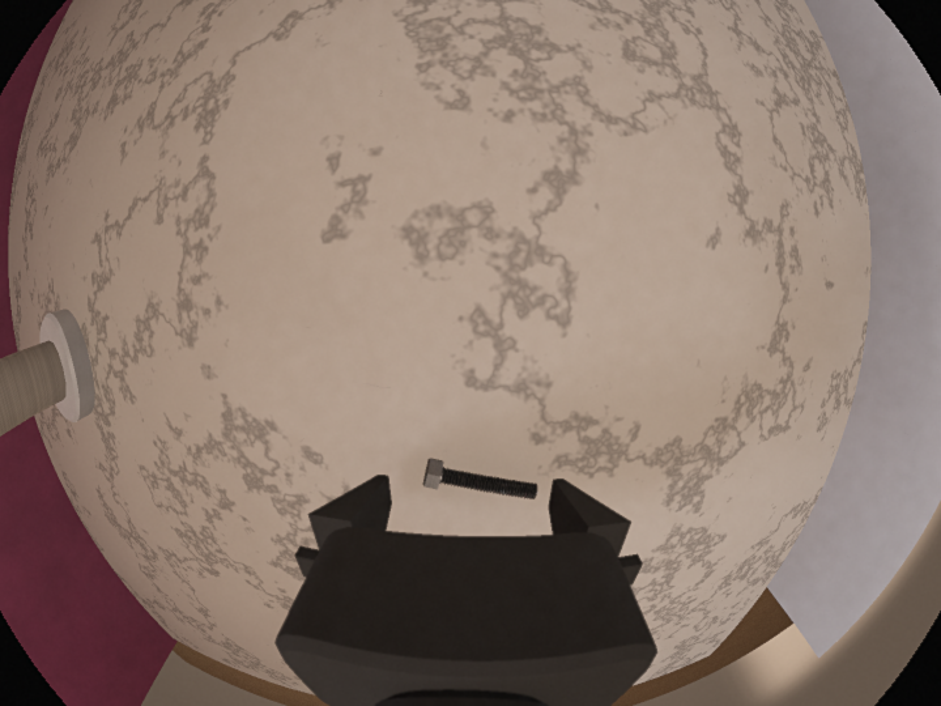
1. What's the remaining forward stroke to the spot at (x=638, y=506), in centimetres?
1.2 cm
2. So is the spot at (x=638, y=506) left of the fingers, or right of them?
Right
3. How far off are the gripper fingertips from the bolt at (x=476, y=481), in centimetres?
0.7 cm
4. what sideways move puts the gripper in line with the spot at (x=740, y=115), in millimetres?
140 mm to the right
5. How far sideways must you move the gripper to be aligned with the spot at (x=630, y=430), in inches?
3.0 in to the right
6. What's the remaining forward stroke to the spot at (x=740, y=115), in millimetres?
8 mm
